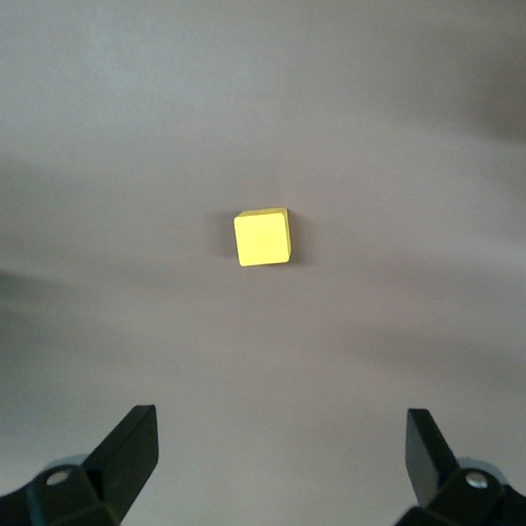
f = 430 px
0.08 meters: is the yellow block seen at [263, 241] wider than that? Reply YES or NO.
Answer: NO
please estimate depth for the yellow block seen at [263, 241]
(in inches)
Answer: 16.4
